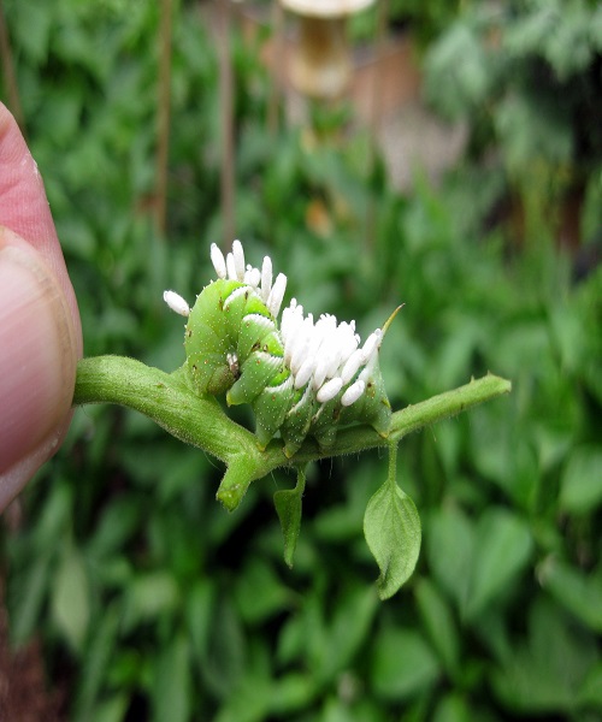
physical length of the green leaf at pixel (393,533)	1.4 centimetres
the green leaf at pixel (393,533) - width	0.5 centimetres
